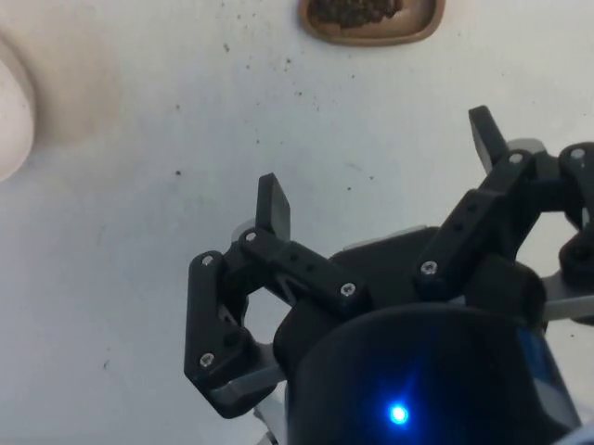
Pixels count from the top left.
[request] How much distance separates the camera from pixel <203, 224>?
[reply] 0.501 metres.
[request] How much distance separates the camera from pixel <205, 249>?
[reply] 0.520 metres.
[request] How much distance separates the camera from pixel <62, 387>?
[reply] 0.636 metres.
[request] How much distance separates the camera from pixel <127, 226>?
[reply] 0.497 metres.
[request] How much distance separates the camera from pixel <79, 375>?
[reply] 0.624 metres.
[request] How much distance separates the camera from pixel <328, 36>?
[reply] 0.393 metres.
